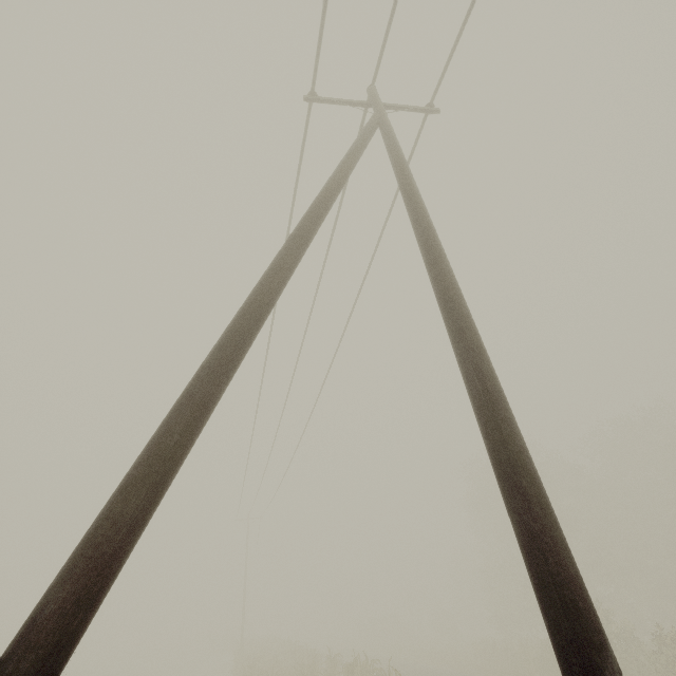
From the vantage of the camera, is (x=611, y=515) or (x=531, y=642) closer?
(x=531, y=642)

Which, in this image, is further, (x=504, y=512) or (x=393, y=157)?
(x=504, y=512)

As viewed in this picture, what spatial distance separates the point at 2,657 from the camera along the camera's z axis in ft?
4.75

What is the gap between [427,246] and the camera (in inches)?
146

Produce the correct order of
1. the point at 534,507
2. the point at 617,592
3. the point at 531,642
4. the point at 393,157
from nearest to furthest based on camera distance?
the point at 534,507 → the point at 393,157 → the point at 531,642 → the point at 617,592

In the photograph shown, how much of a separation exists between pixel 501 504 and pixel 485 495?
362cm

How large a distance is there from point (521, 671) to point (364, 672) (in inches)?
531

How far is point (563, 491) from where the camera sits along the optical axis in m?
32.6

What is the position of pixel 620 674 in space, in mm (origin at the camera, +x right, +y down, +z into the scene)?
(1332, 1586, 1594)

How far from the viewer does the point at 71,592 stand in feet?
5.19

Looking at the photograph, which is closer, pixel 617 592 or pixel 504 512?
pixel 617 592

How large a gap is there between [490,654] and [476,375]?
110 feet

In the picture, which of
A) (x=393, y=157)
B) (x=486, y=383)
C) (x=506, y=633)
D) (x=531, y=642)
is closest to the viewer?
(x=486, y=383)

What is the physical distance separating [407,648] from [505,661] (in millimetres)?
18262

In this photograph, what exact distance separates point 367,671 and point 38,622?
19207mm

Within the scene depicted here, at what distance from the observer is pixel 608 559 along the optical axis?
89.8 ft

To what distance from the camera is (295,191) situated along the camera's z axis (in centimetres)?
859

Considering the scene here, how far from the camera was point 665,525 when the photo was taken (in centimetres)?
2981

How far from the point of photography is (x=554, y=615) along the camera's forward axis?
1.76 metres

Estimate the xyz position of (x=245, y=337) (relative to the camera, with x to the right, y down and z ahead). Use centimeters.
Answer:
(-73, 0, 268)

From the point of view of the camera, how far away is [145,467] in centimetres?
196

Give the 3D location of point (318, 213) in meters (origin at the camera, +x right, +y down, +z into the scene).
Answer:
(-0.23, -1.43, 3.91)
